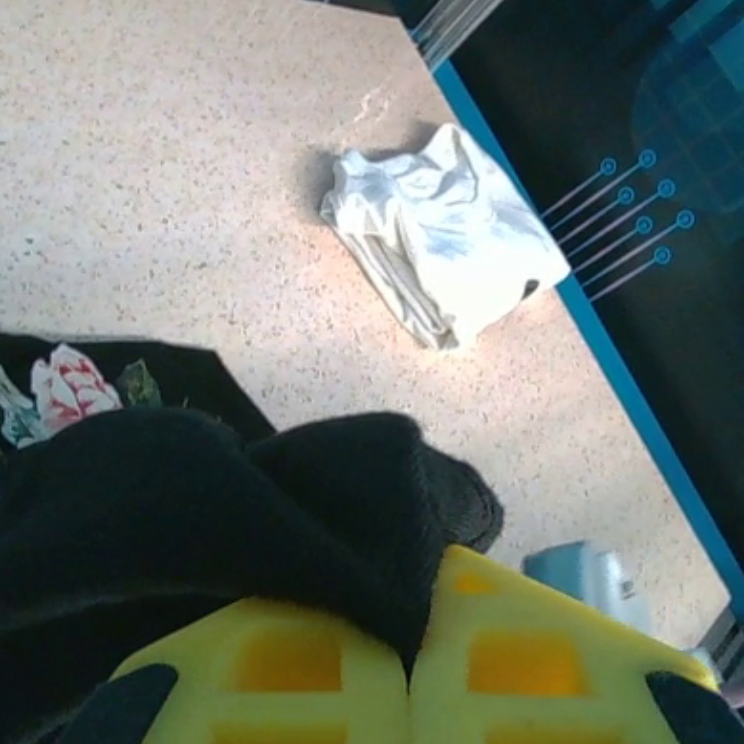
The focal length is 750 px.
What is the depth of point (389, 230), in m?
0.567
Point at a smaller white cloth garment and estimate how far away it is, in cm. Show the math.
Pixel: (435, 224)
Edges: (387, 159), (502, 317)
Span in pixels = √((502 - 387)² + (317 - 159)²) = 195 px
Real span ≈ 16.7 cm
Distance = focal length · real span / span in pixels = 750 · 16.7 / 195 = 64.2 cm
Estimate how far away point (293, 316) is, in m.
0.526
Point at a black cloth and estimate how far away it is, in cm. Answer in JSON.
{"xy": [41, 635], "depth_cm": 10.5}
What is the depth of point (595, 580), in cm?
23.4
